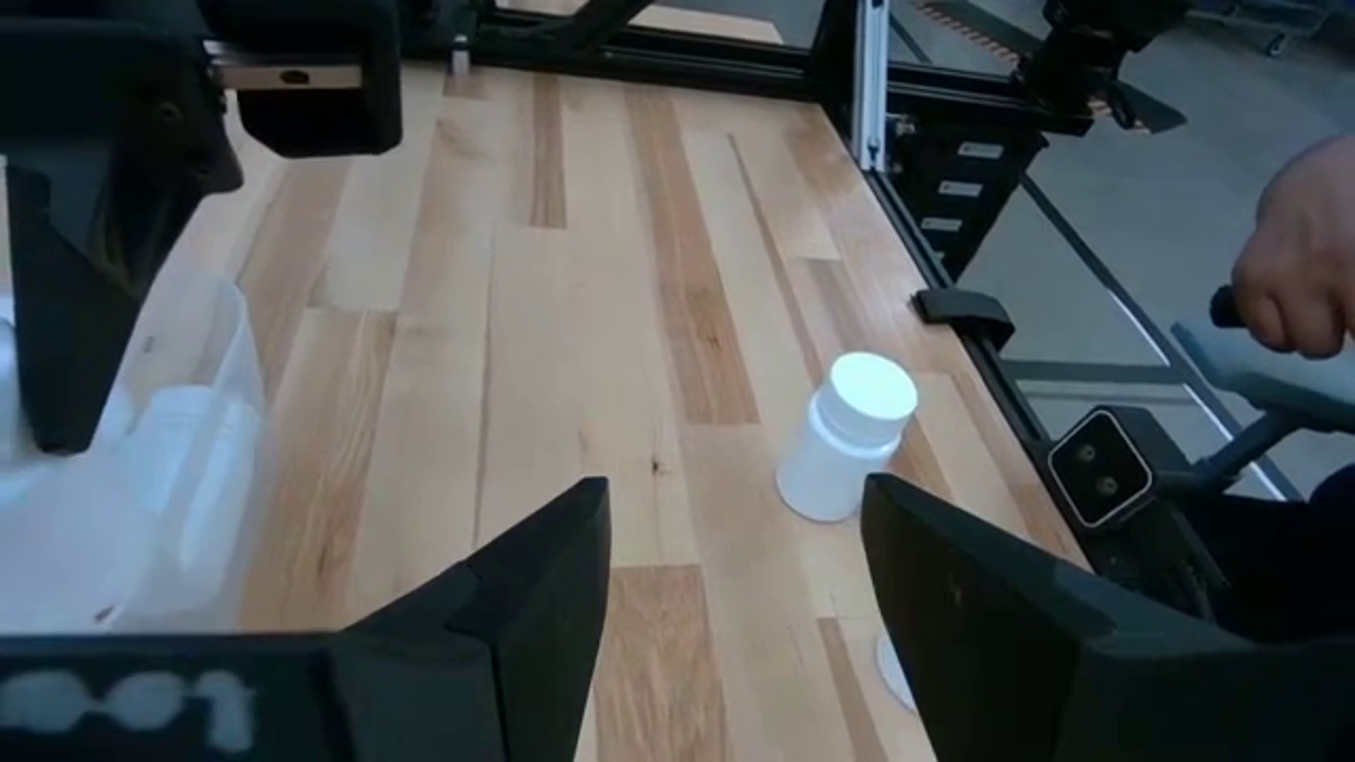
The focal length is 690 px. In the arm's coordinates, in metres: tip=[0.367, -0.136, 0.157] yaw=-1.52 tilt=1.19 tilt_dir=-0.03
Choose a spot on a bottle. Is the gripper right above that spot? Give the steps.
Bottle: pixel (862, 403)
Where the gripper would land: below the image
Error right in the image ≈ 0.074 m
Error up in the image ≈ 0.119 m
Image right, in the arm's axes = (cos(yaw), sin(yaw)) = (cos(-1.52), sin(-1.52)) = (0.051, -0.999)
Image up, in the arm's axes = (-sin(yaw), cos(yaw)) = (0.999, 0.051)
Move = error right * image right + error up * image up = 0.074 * (0.051, -0.999) + 0.119 * (0.999, 0.051) = (0.123, -0.068) m
Target = tip + move = (0.367, -0.136) + (0.123, -0.068) = (0.490, -0.204) m
Distance to move = sqrt(0.123^2 + (-0.068)^2) = 0.141 m
Lined up (within 0.02 m)? 0.141 >= 0.02, so no
